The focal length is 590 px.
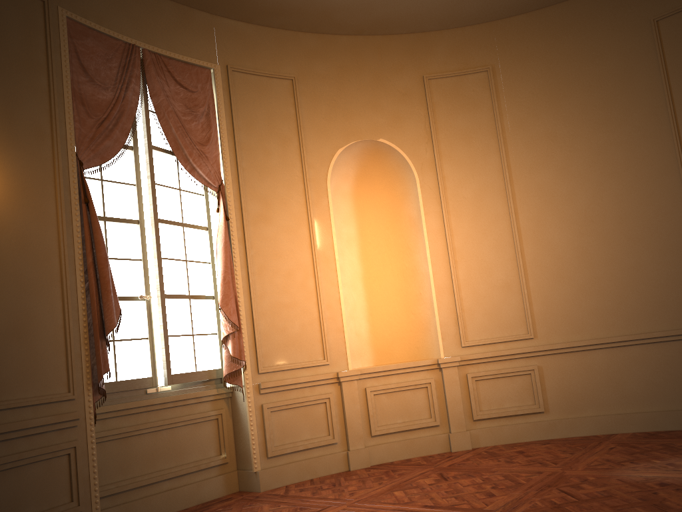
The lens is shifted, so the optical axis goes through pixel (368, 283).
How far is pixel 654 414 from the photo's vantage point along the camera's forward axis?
5379 millimetres

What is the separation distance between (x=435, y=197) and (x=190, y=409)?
307cm

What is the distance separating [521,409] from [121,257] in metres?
3.85

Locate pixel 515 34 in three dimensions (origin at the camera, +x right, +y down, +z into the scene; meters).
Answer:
(1.52, -2.56, 6.07)

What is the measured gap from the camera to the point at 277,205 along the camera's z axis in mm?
5471

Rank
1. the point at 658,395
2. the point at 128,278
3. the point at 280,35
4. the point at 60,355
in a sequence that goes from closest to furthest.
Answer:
the point at 60,355 < the point at 128,278 < the point at 658,395 < the point at 280,35

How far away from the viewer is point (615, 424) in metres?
5.50

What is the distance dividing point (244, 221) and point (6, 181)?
1945 millimetres

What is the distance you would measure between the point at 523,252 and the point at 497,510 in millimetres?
2956

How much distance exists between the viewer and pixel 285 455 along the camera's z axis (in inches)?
201

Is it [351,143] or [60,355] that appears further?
[351,143]

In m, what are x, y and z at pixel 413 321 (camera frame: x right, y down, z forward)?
(0.47, 0.40, 6.11)

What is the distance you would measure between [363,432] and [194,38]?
387cm

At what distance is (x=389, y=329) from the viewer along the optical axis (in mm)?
6177

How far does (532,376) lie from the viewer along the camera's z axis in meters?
5.73

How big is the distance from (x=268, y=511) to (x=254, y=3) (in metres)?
4.32

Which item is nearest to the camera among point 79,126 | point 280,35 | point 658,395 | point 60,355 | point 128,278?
point 60,355

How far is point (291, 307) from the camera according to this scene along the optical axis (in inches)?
212

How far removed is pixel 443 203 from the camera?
5.96 meters

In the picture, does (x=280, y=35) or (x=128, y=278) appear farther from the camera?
(x=280, y=35)

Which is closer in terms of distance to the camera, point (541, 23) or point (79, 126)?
point (79, 126)

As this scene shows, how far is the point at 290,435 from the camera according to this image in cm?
517

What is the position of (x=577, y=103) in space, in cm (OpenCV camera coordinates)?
(206, -177, 584)
